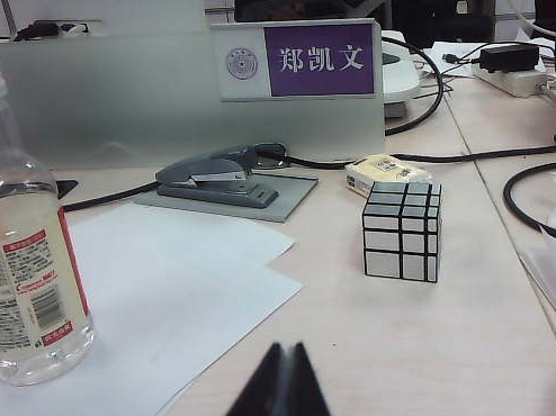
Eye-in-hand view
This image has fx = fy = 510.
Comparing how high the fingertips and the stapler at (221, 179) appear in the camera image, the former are lower.
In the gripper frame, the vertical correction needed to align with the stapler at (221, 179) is 22.1cm down.
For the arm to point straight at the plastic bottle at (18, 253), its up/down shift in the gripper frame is 12.9cm down.
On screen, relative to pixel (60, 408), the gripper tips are higher.
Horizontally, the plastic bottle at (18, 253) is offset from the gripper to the left.
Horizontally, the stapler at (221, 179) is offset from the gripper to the left.
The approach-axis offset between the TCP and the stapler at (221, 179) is 37.3cm.
